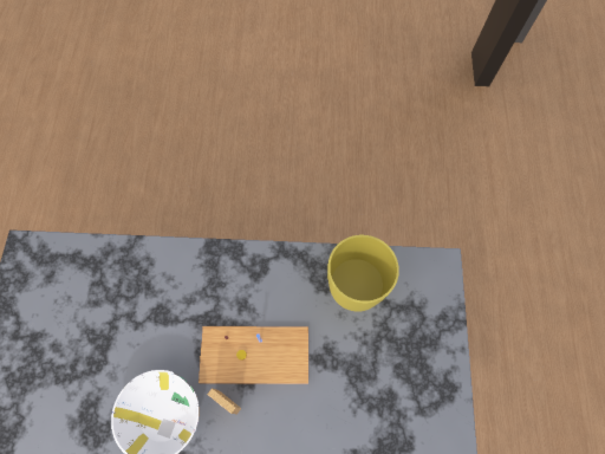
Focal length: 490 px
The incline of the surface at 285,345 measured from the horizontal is 0 deg.
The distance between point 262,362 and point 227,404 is 12.4 centimeters.
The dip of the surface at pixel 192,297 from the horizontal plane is 0 deg.
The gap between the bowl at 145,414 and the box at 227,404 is 2.4 centimeters.
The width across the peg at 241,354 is 1.9 centimeters.
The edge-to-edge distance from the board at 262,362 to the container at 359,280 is 7.8 centimeters.
